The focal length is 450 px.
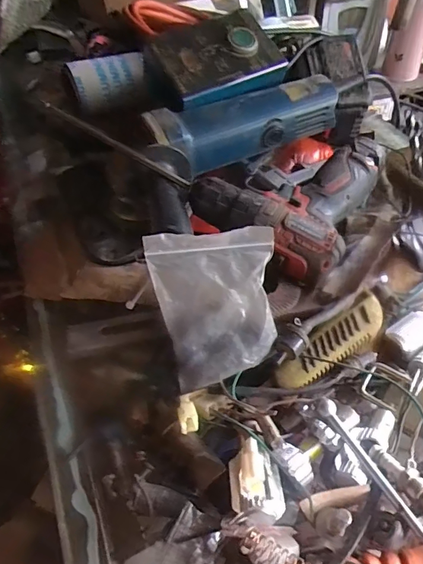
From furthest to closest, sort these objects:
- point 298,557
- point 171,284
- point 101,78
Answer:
point 101,78 > point 171,284 > point 298,557

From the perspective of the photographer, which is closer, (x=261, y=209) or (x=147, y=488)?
(x=147, y=488)

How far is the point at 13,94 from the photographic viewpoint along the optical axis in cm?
97.1

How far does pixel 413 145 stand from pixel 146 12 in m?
0.459

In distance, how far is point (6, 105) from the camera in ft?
3.103

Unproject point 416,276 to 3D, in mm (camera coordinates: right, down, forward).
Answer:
(199, -5, 433)

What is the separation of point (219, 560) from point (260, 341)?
0.151 metres

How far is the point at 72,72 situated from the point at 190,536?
56.2 centimetres

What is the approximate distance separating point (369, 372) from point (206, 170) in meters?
0.268

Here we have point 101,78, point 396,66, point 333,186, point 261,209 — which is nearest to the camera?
point 261,209

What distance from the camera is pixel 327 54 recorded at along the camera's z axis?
55.4 cm

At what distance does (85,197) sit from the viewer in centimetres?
55.0

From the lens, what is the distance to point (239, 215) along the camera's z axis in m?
0.401

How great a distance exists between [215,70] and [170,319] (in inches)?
12.02

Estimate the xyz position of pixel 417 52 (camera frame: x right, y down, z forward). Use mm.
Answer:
(797, -883, 1754)

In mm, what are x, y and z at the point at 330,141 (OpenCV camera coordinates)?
(153, -181, 581)

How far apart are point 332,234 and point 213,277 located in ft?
0.382

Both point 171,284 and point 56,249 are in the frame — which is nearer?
point 171,284

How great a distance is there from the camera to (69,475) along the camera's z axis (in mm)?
333

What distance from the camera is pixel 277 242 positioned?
382 mm

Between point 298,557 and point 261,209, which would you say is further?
point 261,209

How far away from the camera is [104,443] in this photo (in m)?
0.337

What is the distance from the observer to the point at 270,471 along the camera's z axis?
0.301m
